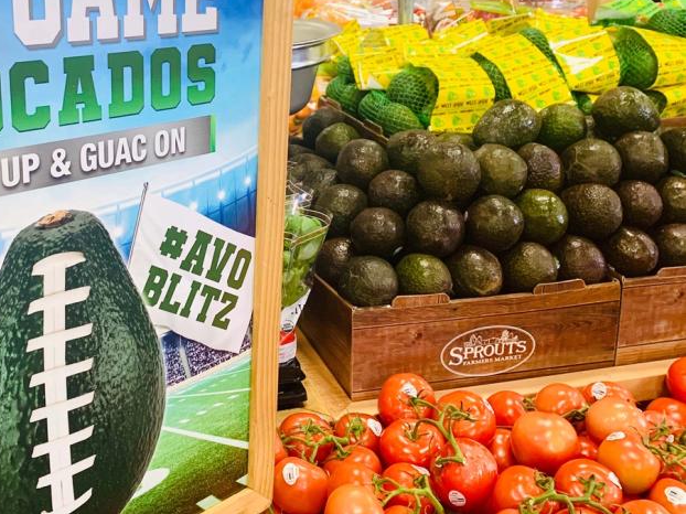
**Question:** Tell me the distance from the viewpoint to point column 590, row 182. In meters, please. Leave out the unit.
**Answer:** 1.878

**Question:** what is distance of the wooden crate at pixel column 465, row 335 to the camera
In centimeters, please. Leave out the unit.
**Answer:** 178.6

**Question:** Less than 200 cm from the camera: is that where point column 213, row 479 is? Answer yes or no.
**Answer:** yes

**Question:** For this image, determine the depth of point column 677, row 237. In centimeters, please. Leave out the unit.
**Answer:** 187.5

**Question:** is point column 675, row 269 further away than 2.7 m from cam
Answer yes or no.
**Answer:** no

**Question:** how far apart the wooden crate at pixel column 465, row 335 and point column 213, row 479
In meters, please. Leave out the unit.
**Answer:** 0.669

